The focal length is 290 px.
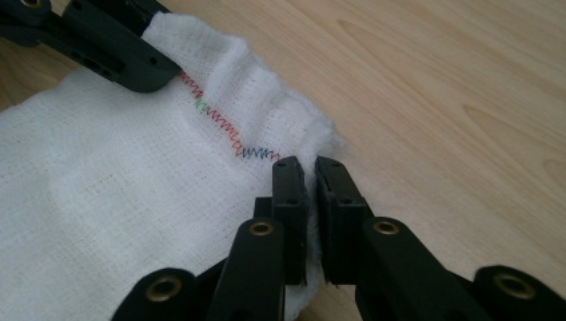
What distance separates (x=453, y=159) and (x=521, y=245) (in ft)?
0.131

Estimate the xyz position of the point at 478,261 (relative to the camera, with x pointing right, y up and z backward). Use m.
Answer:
(0.073, -0.038, -0.108)

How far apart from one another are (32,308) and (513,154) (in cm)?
18.1

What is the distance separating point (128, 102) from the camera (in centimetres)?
11.7

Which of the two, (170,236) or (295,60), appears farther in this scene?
(295,60)

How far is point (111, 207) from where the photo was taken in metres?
0.094

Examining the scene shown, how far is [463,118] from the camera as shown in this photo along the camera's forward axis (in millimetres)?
132

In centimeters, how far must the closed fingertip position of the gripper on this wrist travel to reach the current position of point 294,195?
3.7

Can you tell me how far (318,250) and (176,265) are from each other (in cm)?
4.3

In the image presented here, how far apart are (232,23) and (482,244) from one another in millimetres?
153

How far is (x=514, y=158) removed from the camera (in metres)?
0.124

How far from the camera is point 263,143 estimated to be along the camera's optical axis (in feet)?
0.346

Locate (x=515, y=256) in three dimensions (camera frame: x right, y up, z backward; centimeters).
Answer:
(8.8, -3.6, -10.8)

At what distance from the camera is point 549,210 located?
116mm

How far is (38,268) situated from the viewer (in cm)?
8.6

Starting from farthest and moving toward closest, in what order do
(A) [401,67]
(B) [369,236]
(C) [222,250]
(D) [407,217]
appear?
(A) [401,67] → (D) [407,217] → (C) [222,250] → (B) [369,236]

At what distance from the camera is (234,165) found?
3.98 inches

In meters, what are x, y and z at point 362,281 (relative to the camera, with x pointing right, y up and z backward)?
(0.019, -0.029, -0.070)

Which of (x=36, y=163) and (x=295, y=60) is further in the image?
(x=295, y=60)

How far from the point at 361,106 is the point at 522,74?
8.5 centimetres

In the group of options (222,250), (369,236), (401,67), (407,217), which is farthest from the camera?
(401,67)

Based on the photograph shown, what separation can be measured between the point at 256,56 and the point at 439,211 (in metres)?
0.101

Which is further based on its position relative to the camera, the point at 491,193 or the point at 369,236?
the point at 491,193

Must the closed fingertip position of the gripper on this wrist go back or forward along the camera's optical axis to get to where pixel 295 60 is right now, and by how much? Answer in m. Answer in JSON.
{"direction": "forward", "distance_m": 0.032}

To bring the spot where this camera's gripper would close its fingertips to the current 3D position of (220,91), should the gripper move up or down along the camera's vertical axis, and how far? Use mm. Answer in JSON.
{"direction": "up", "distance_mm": 33}

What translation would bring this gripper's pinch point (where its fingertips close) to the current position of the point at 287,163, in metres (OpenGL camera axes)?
(-0.007, 0.005, 0.018)

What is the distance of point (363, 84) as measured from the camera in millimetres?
139
